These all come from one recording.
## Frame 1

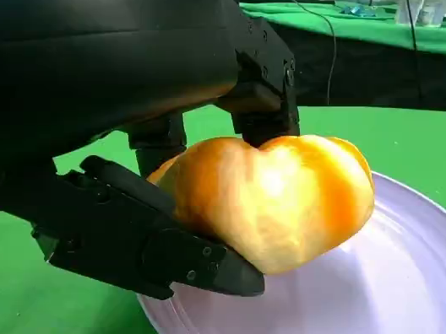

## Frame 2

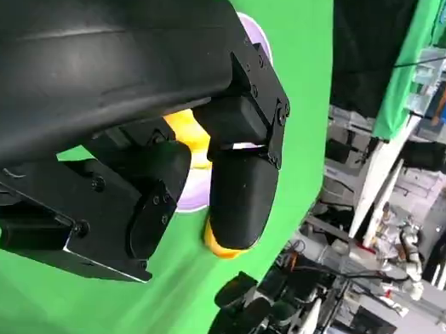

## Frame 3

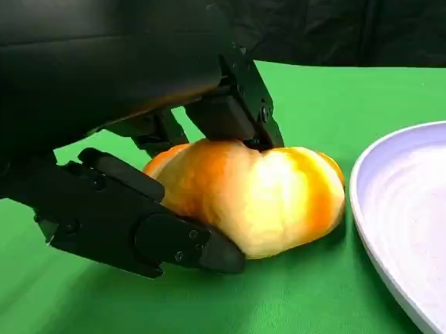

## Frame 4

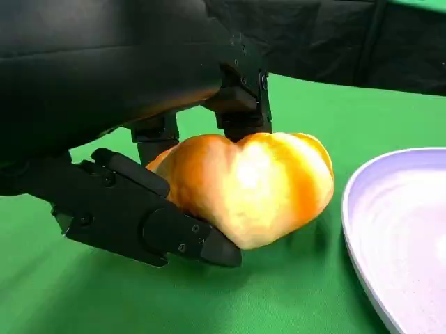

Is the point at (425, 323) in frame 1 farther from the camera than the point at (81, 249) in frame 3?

yes

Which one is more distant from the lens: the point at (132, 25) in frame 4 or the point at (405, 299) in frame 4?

the point at (405, 299) in frame 4

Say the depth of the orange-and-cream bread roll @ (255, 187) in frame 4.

113 millimeters

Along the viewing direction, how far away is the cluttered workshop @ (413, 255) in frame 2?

2435 millimeters

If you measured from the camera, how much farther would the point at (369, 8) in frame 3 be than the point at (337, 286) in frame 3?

491 millimeters

